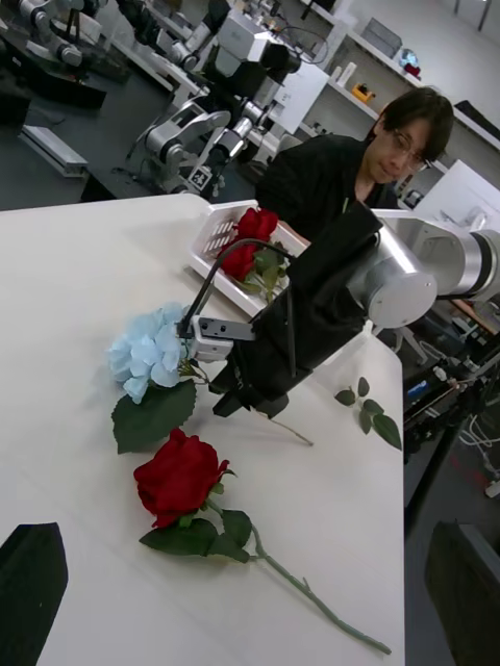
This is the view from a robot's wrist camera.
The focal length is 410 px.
how far away is the spot at column 189, row 17 from the camera in this shot
=> 16.9ft
Not the pixel distance, the real one: how far is the spot at column 319, row 450 from the blue flower seen at column 149, row 353?
=> 1.0ft
What distance is there between the spot at column 473, row 463 and the spot at column 179, row 589?
=> 10.3ft
What's the straight distance from the spot at column 254, row 125 over to the spot at column 189, row 17?
=> 14.0ft
What distance separates the blue flower seen at column 149, row 353 from the camera?
=> 1.4ft
How much farther than the spot at column 254, row 125 is the spot at column 473, row 463 from the camera?
=> 2.5ft
